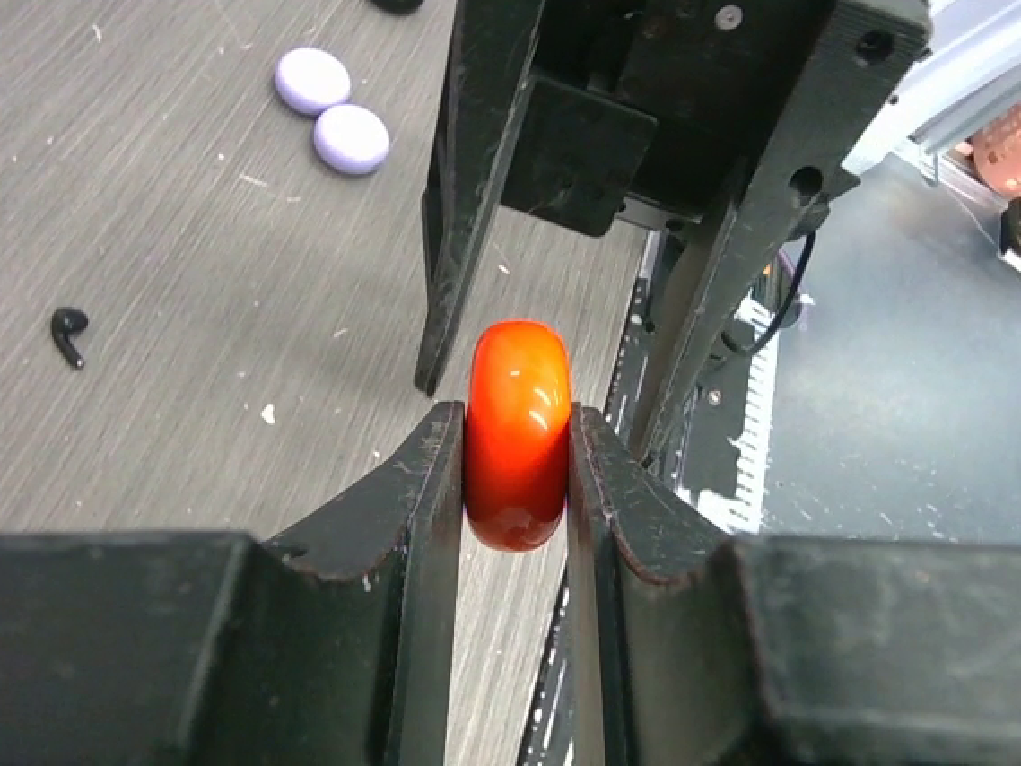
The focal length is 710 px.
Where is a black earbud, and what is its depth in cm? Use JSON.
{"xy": [70, 322], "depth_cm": 35.6}
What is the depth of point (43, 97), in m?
0.407
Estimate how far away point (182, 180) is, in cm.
41.9
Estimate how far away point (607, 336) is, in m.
0.495
